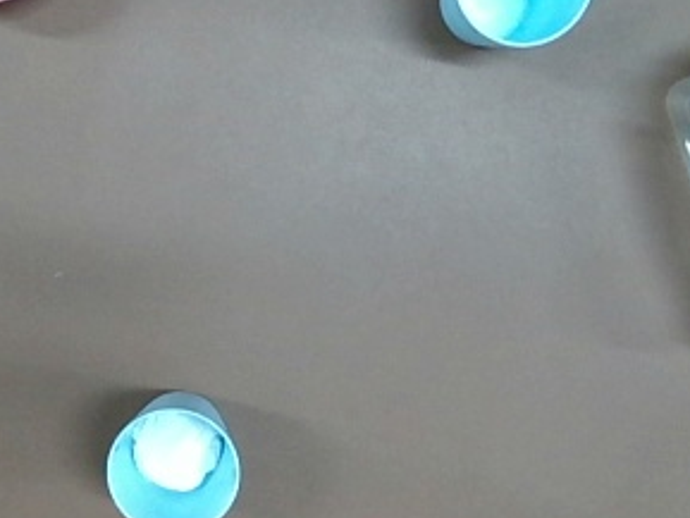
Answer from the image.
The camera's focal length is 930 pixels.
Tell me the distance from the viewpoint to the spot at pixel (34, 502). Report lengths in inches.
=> 23.4 inches.
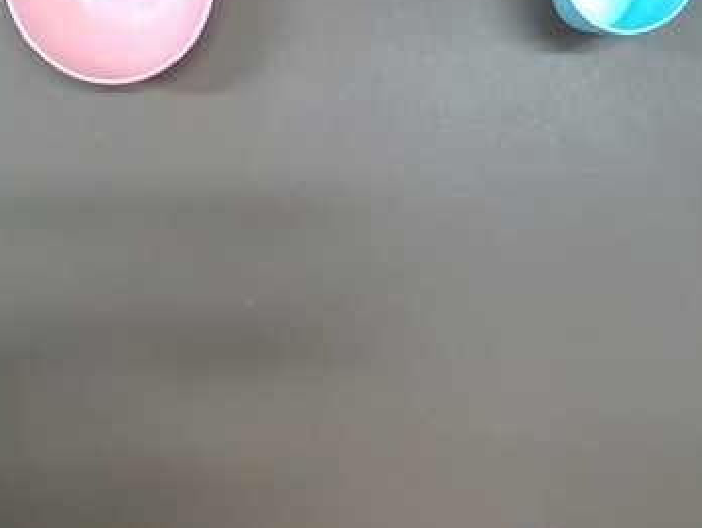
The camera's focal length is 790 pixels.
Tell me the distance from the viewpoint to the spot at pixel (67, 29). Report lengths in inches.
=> 20.3 inches.
